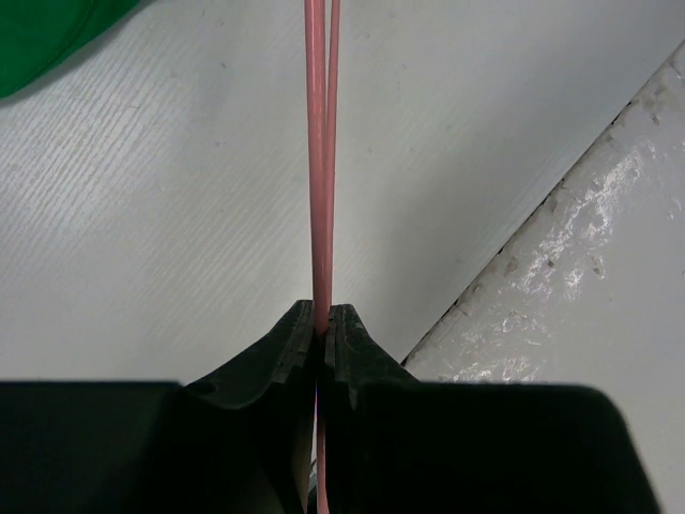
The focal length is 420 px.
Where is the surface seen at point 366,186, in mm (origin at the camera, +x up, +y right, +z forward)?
(45, 16, 243)

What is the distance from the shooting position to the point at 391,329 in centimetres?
26.9

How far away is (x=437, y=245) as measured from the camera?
0.851ft

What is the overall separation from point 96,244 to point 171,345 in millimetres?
70

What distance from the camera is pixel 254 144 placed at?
226 millimetres

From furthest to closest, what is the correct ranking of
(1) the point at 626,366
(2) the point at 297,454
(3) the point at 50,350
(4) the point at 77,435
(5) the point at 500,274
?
(1) the point at 626,366 > (5) the point at 500,274 > (3) the point at 50,350 > (2) the point at 297,454 > (4) the point at 77,435

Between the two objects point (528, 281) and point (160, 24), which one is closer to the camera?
point (160, 24)

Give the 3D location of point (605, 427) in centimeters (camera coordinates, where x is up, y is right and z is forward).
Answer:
(-1.2, 2.0, 3.1)

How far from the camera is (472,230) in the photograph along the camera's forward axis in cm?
26.1

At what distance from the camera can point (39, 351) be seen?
234 millimetres

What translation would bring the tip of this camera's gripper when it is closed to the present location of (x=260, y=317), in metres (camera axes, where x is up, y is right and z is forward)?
(-0.015, -0.041, 0.103)

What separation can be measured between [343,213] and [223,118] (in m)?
0.08

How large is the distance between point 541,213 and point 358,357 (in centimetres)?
22.1

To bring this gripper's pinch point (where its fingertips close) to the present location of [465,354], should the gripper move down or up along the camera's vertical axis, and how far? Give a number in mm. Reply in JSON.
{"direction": "down", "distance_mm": 45}

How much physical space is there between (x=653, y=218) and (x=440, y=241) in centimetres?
15.3

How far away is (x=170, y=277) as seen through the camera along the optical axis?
237mm

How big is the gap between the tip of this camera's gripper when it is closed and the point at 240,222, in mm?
107

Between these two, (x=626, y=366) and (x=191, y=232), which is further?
(x=626, y=366)

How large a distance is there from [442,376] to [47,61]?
28.4cm

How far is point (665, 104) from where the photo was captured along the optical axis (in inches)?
10.28

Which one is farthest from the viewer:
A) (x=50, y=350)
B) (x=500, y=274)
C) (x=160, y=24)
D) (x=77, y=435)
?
(x=500, y=274)

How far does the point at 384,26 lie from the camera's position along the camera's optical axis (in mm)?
222

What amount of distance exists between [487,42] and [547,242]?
0.13m

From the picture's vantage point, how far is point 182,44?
20.8 centimetres

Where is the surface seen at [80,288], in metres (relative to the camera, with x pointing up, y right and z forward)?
(-0.014, -0.143, 0.229)

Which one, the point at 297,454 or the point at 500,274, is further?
the point at 500,274

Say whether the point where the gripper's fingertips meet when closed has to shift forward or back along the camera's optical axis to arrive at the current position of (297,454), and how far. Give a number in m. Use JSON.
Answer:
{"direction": "back", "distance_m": 0.045}
